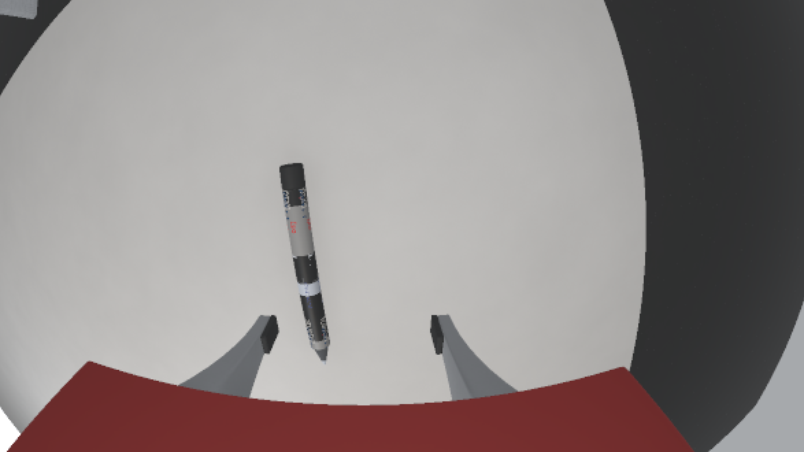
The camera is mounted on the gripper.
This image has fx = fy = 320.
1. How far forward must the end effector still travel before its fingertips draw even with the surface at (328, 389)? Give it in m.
Around 0.063 m.
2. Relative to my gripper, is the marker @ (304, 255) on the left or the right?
Left.
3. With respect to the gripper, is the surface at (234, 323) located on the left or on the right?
Left.
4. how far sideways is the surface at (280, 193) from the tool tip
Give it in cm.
4.6 cm left.
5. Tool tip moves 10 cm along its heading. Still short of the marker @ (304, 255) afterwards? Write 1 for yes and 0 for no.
0
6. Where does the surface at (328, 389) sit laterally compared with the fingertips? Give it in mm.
26 mm left.
